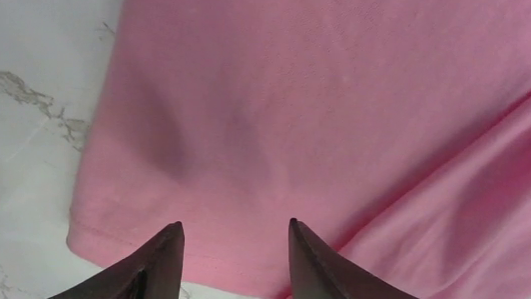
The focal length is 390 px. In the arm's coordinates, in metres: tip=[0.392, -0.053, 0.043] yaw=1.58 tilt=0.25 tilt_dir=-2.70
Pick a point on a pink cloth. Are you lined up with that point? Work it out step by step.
Pink cloth: at (350, 86)
Going straight down, the gripper lands at: (241, 181)
Error right in the picture ≈ 0.039 m
Error up in the picture ≈ 0.047 m
Picture right, in the arm's axes = (cos(yaw), sin(yaw)) = (cos(1.58), sin(1.58)) = (-0.009, 1.000)
Picture up, in the arm's axes = (-sin(yaw), cos(yaw)) = (-1.000, -0.009)
Move = error right * picture right + error up * picture up = 0.039 * (-0.009, 1.000) + 0.047 * (-1.000, -0.009) = (-0.047, 0.039) m
Target = tip + move = (0.392, -0.053) + (-0.047, 0.039) = (0.345, -0.014) m
Distance to move = sqrt((-0.047)^2 + 0.039^2) = 0.061 m
Lined up (within 0.02 m)? 0.061 >= 0.02, so no
